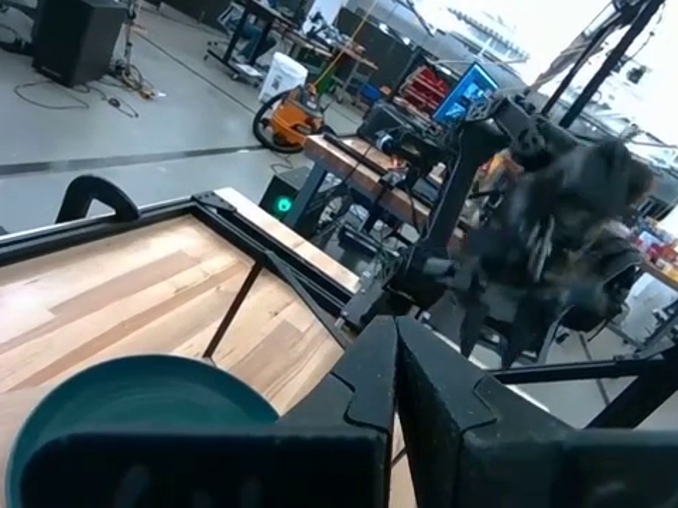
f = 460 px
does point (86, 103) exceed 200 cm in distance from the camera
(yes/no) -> Yes
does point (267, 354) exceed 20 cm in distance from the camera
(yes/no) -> Yes
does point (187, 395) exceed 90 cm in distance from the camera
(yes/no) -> No
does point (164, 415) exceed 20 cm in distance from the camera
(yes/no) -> Yes
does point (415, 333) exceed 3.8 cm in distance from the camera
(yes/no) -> Yes
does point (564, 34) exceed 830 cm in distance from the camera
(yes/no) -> No
